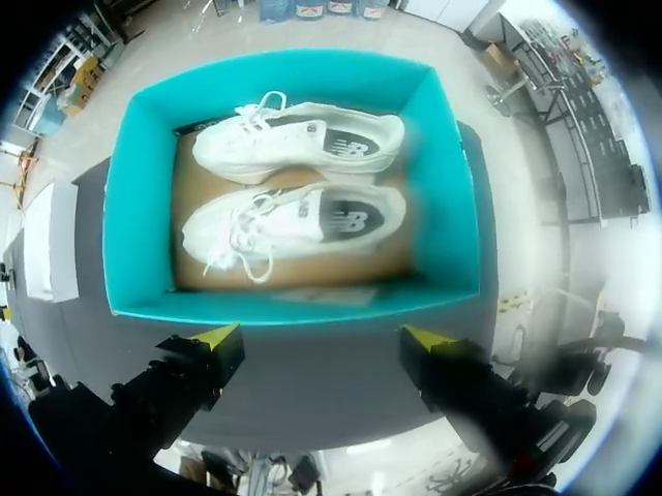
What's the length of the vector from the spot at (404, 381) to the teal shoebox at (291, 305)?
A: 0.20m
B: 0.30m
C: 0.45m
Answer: B
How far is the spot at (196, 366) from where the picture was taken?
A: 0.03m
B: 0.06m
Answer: B
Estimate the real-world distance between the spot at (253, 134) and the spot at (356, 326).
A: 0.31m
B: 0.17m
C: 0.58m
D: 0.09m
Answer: A
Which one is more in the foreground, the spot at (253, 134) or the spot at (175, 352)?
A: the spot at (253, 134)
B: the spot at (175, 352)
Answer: B
